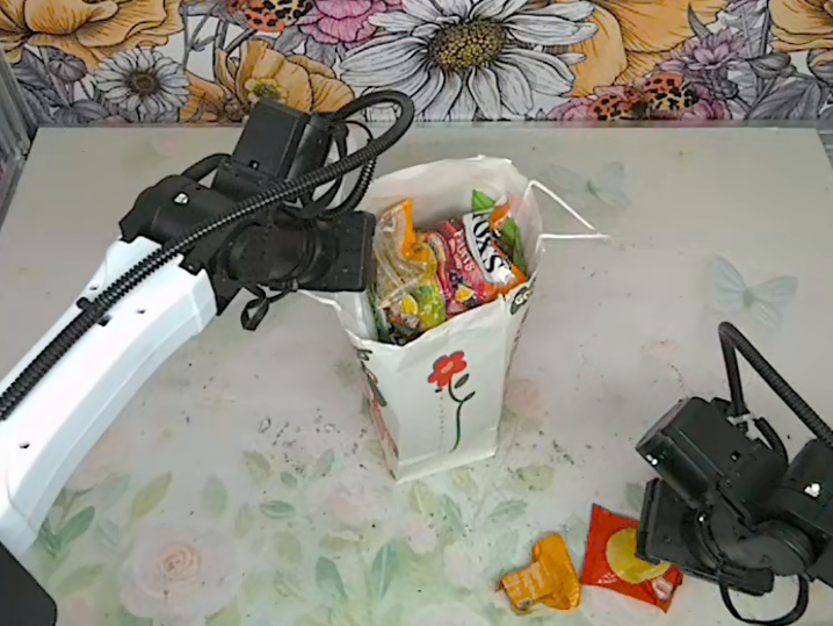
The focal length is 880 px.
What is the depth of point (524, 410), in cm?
96.5
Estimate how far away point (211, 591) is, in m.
0.84
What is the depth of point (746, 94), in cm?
124.6
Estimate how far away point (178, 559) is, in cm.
85.7
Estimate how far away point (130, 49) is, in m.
1.16
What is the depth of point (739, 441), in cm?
62.5
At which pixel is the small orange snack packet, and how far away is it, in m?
(552, 581), 0.837 m
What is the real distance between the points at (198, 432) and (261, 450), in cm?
7.3
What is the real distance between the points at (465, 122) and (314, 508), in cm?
60.5
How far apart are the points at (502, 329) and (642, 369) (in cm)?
30.9
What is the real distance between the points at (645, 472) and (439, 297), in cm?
31.4
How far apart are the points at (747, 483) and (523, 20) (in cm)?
68.6
